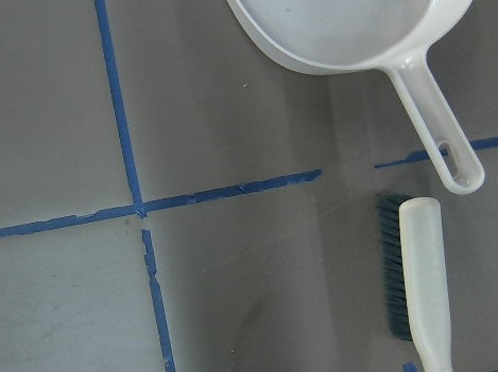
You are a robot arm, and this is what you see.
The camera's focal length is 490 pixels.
How far away does the handle located at (x=461, y=175) sit from the point where this was shot? No need to be exact. Tell me briefly.
Maybe 415 mm.
Measure the handle located at (x=461, y=175) for me, longest side. No need to be exact. Tell me briefly.
127 mm or so.
width of the handle located at (x=461, y=175)? No need to be exact. Tell me briefly.
33 mm wide.
